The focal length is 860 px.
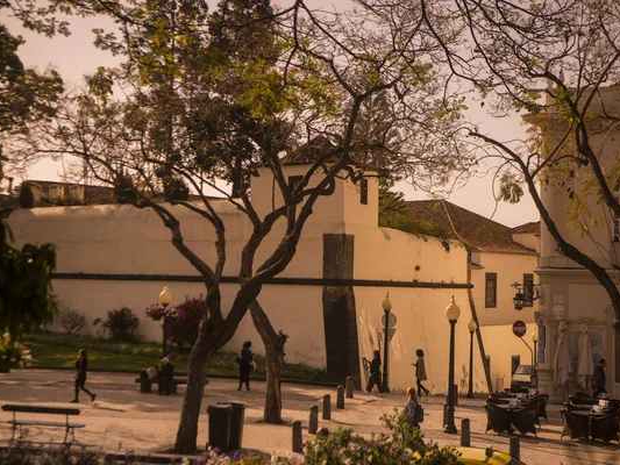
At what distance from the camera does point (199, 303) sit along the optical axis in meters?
31.8

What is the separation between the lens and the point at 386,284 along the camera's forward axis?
33024 mm

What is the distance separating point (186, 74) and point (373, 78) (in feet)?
16.4

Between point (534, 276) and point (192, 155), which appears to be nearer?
point (192, 155)

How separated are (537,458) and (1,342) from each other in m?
9.90

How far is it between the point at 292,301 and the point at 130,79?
15.5 m

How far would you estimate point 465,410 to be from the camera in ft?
78.2

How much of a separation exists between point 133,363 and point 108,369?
150 centimetres

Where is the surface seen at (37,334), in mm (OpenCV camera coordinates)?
(-10459, 3911, 33121)

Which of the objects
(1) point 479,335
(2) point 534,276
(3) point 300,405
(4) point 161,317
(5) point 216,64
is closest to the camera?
(5) point 216,64

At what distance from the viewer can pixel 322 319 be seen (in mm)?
30575

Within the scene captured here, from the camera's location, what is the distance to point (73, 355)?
30199mm

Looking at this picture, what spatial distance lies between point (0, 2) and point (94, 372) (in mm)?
19197

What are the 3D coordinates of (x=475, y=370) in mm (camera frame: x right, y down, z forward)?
(7497, 6256, 38835)

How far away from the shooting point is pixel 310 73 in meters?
15.4

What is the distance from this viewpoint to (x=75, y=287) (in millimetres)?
35736

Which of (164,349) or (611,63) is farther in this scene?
(164,349)

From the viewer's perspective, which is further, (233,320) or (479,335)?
(479,335)

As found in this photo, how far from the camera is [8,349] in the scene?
1210cm

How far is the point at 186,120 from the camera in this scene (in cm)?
1815

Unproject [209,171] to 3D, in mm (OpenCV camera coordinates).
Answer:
(-2676, -1634, 22994)

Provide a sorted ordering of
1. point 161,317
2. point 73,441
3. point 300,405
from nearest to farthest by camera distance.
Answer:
point 73,441 < point 300,405 < point 161,317

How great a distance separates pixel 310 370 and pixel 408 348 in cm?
531
